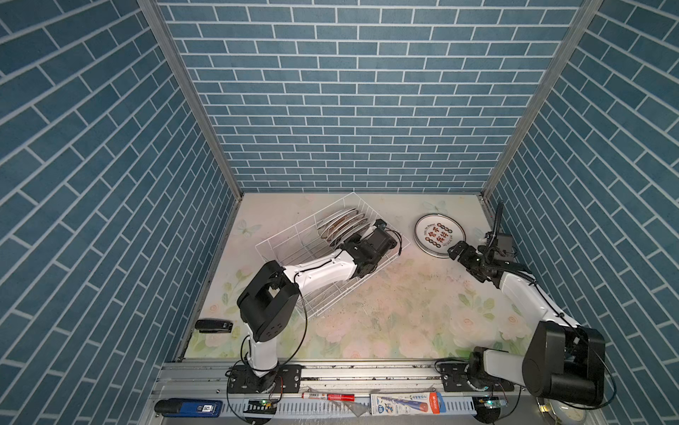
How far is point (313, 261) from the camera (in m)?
0.558
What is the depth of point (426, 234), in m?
1.050
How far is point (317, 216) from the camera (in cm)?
101.1
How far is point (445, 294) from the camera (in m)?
0.927
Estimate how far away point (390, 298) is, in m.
0.908
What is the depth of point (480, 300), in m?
0.908
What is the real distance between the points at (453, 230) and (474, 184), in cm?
32.4
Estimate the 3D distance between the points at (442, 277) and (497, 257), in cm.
30.8
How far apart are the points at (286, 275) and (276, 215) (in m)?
0.700
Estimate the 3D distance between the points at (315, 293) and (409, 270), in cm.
35.7
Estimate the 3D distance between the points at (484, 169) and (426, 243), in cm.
46.3
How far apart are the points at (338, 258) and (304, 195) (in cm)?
69.3
